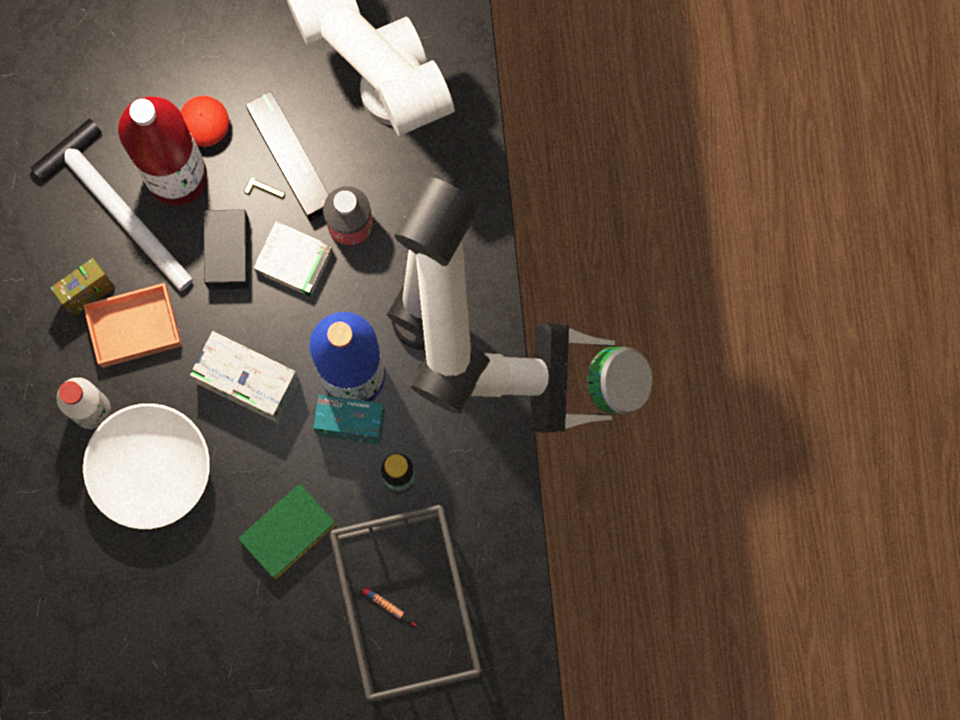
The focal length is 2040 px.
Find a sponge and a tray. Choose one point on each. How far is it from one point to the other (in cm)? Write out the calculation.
Sponge: pixel (287, 531), depth: about 279.0 cm
Tray: pixel (132, 325), depth: about 286.9 cm
Offset in the image plane: about 36.2 cm
Depth offset = 286.9 - 279.0 = 7.9 cm
Distance = sqrt(offset in the image plane^2 + depth offset^2) = sqrt(36.2^2 + 7.9^2) = 37.1 cm
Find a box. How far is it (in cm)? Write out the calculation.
Location: (349, 419)
Edges: (315, 414), (382, 424)
Apparent span = sqrt((382 - 315)^2 + (424 - 414)^2) = 68 px
Real span: about 9.3 cm
Distance from the camera = focal length * real span / apparent span = 2040 * 9.3 / 68 = 279.0 cm
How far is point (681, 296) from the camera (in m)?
3.724
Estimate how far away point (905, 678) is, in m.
3.603
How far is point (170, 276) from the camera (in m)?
2.862
